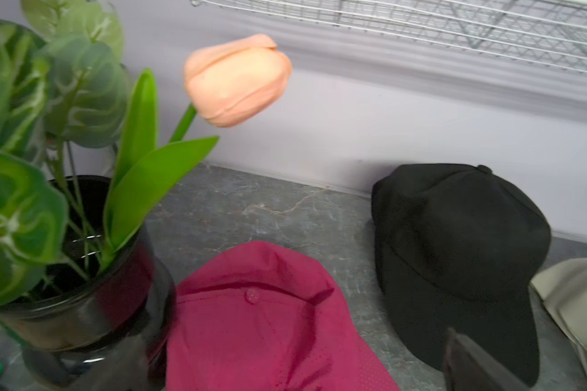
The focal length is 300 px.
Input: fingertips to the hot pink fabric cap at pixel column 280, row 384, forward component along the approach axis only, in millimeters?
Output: Around 103 mm forward.
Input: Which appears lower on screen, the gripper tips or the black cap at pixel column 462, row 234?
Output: The gripper tips are lower in the frame.
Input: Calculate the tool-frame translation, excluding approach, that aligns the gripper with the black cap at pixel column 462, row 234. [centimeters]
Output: To center the black cap at pixel column 462, row 234 on the tool axis, the gripper moves 17.9 cm to the right and 9.7 cm down.
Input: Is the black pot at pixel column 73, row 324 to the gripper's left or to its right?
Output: Left!
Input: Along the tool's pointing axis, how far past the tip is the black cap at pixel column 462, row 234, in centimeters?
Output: It's 19.3 cm.
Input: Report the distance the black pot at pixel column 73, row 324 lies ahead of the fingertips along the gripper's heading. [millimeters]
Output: Approx. 54 mm.
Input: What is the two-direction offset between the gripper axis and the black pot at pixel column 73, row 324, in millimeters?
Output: To line the gripper up with the black pot at pixel column 73, row 324 in its own frame, it should move 119 mm to the left and 52 mm down.
